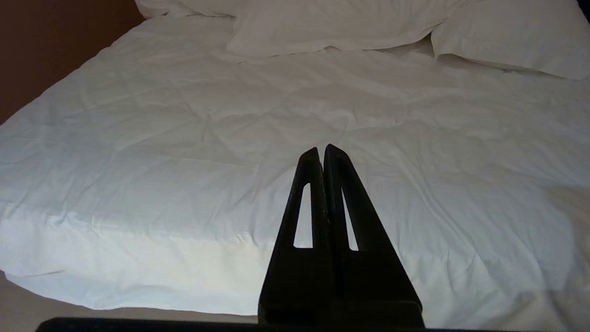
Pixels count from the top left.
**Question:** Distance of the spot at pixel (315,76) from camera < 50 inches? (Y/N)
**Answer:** Y.

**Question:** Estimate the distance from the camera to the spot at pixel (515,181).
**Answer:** 20 inches.

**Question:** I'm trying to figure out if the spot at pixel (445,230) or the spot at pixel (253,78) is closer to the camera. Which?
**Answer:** The spot at pixel (445,230).

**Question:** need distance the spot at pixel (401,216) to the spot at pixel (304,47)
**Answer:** 25 inches.

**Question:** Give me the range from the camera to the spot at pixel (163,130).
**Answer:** 25 inches.

